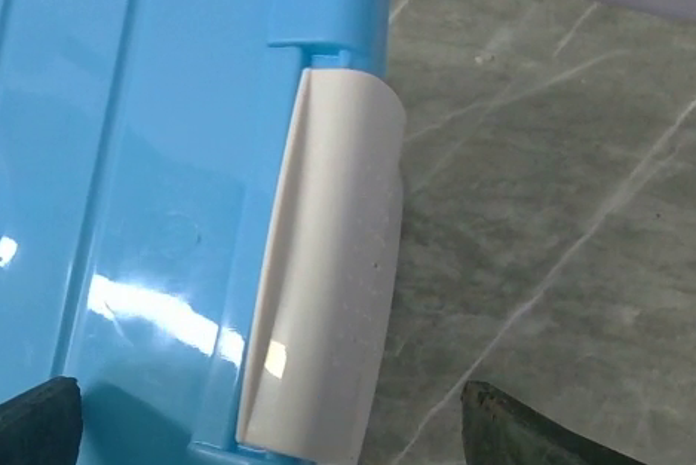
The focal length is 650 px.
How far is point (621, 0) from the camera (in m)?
0.30
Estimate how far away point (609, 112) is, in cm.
29.3
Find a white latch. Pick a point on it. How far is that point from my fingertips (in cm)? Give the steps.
Where the fingertips would meet: pixel (268, 393), depth ≈ 14.9 cm
White latch: pixel (321, 271), depth ≈ 13.3 cm
Forward = object depth − fingertip depth = 13.3 − 14.9 = -1.6 cm
Right of the fingertips ≈ 1.1 cm
Down from the fingertips ≈ -2.7 cm
Distance = √(forward² + right² + down²) = √((-1.6)² + 1.1² + (-2.7)²) = 3.3 cm
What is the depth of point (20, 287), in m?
0.16
